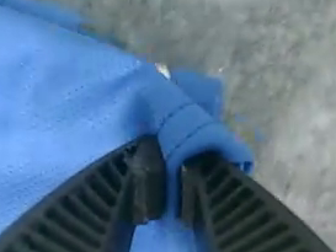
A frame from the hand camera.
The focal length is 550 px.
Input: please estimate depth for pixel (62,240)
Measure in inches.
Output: Along the camera's viewing axis, pixel (62,240) is 3.9 inches out.
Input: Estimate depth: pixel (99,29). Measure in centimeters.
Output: The z-distance from the camera to pixel (99,29) is 15.2 centimeters.
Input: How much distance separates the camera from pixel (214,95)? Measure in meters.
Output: The camera sees pixel (214,95) at a depth of 0.154 meters.
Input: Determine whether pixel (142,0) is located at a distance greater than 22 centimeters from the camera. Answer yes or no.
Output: no
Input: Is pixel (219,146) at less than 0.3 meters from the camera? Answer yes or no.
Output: yes
